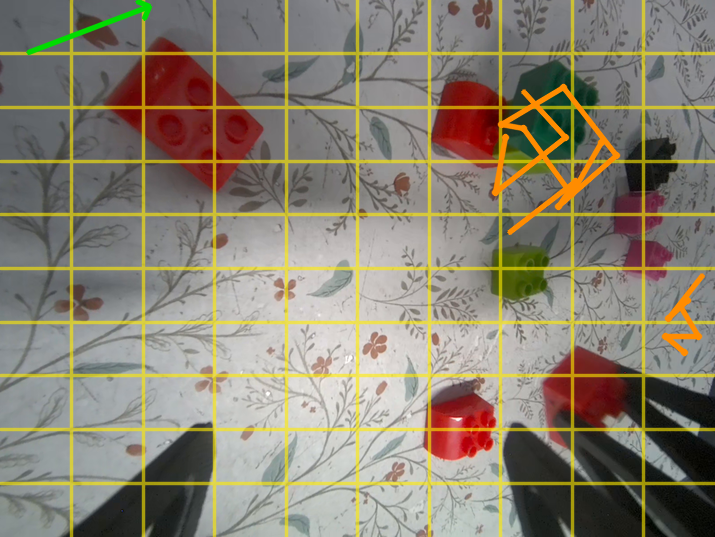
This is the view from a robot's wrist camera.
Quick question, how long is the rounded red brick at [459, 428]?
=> 53mm
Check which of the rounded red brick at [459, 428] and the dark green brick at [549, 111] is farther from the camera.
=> The rounded red brick
